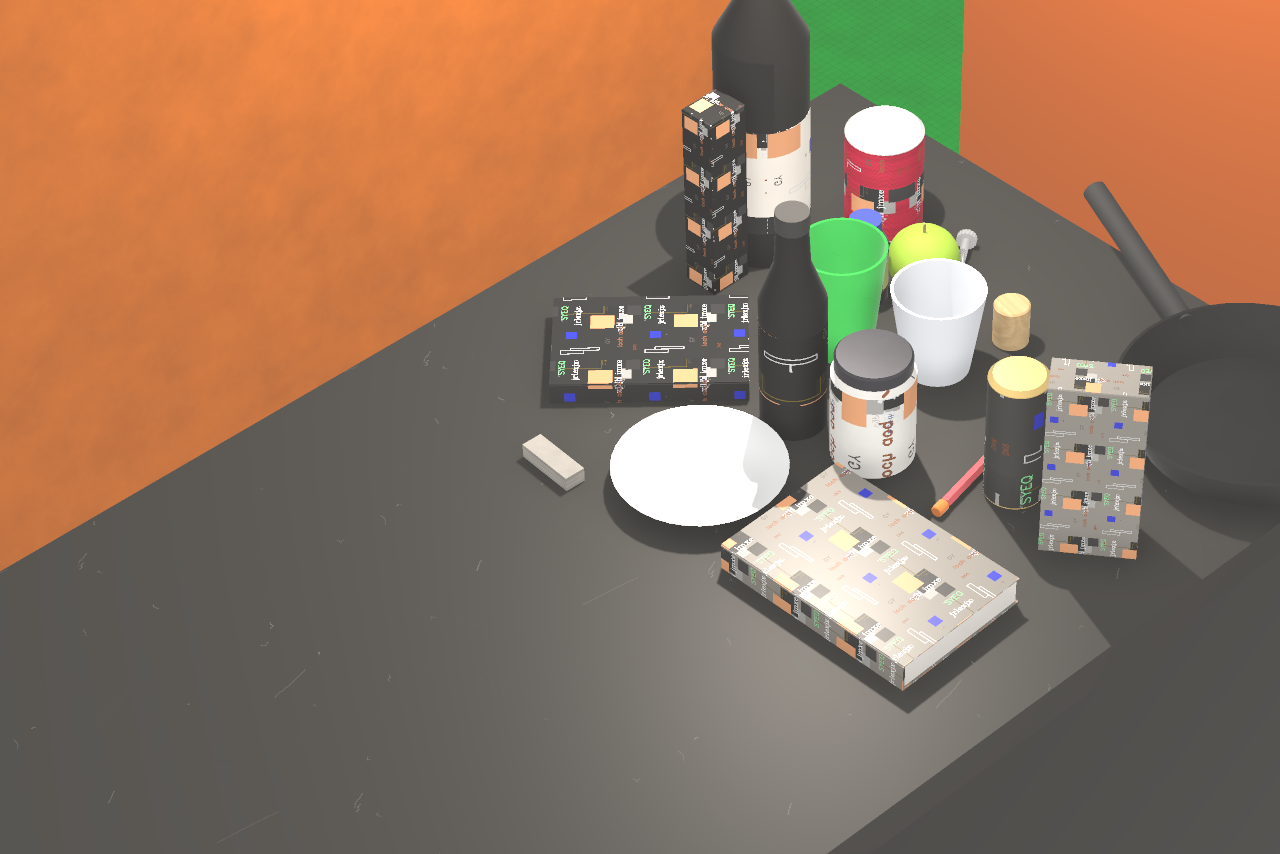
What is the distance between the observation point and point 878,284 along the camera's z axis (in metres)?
3.00

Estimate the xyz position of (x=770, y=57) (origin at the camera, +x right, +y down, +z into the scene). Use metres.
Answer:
(0.115, -0.326, 3.006)

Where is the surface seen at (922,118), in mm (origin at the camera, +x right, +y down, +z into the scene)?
(386, -421, 4657)

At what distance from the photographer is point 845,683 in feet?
9.06

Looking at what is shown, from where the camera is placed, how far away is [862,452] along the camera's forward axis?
2.92 metres

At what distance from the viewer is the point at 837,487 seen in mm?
2895

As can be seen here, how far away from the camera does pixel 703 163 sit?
3.04m

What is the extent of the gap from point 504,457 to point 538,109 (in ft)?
1.54

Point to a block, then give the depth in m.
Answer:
(553, 462), 2.951 m

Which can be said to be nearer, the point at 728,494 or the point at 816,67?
the point at 728,494

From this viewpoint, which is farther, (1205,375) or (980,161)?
(980,161)

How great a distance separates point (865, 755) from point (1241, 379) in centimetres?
56.1

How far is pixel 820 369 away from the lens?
2.94 m

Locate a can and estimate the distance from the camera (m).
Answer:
(1015, 432), 2.843 m

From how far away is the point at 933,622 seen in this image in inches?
109.10

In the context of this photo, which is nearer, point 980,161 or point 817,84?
point 980,161

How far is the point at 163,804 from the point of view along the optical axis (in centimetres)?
268.9

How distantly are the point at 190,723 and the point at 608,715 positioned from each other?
1.108 feet

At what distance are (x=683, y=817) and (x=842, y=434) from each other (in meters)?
0.42
